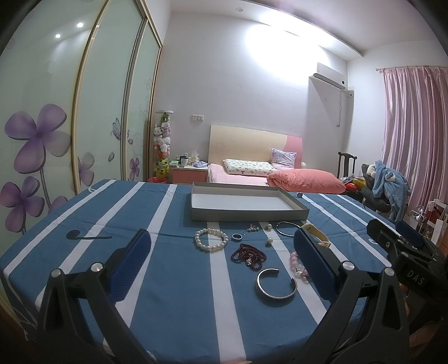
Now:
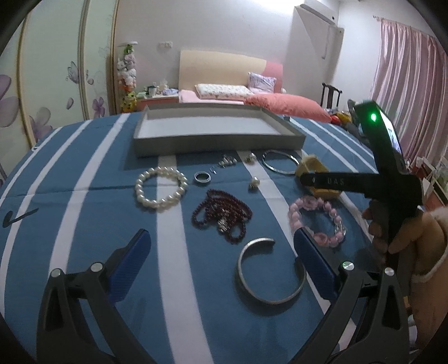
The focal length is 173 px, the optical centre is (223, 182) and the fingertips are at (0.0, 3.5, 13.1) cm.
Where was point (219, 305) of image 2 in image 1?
[245, 298]
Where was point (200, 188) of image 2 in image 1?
[235, 242]
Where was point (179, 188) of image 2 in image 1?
[223, 241]
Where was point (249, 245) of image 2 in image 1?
[263, 271]
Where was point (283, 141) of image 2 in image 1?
[292, 215]
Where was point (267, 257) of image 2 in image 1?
[274, 278]
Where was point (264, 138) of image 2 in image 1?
[279, 213]
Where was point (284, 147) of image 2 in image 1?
[292, 218]
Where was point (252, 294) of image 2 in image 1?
[265, 293]
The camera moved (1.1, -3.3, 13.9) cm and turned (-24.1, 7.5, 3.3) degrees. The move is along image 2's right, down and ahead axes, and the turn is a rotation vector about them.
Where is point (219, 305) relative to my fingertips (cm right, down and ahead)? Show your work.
Same point in image 1: (245, 298)
Lens distortion: noticeable, but triangulation still works here
Corrected for the turn = (245, 298) rotated by (24.1, -7.5, -3.3) degrees = (224, 211)
Parallax in y = 211 − 305 = -94 px
Pixels from centre = 211 − 182 = 29 px
Depth = (focal length × move down − pixels from centre × move ahead) / parallax = (173 × (-3.3) − 29 × 13.9) / (-94) = (-570.9 − 403.1) / (-94) = -974 / (-94) = 10.4 cm
Right of the camera ≈ -0.3 cm
Down from the camera ≈ 9.1 cm
Offset = (right, down, depth) − fingertips = (-0.3, 9.1, 10.4) − (0.0, 3.5, 13.1) = (-0.3, 5.6, -2.7) cm
Between the fingers? no
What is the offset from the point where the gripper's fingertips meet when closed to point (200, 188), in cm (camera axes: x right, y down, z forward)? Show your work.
Same point in image 1: (235, 242)
Lens distortion: too large to triangulate
Depth by eye ≈ 21.4 cm
Right of the camera = (x − centre x) × depth / focal length = (200 − 223) × 21.4 / 173 = -2.8 cm
Down from the camera = (y − centre y) × depth / focal length = (188 − 182) × 21.4 / 173 = 0.7 cm
Offset = (right, down, depth) − fingertips = (-2.8, 0.7, 21.4) − (0.0, 3.5, 13.1) = (-2.8, -2.8, 8.3) cm
Between the fingers? no
